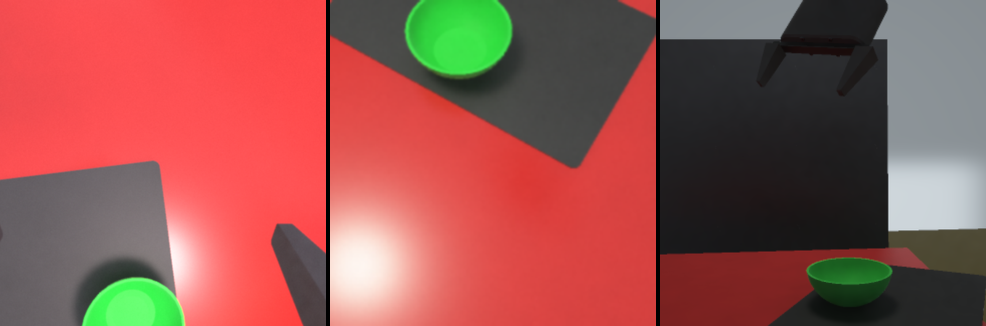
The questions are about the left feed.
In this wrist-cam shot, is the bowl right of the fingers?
No.
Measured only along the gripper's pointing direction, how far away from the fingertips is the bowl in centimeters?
14 cm.
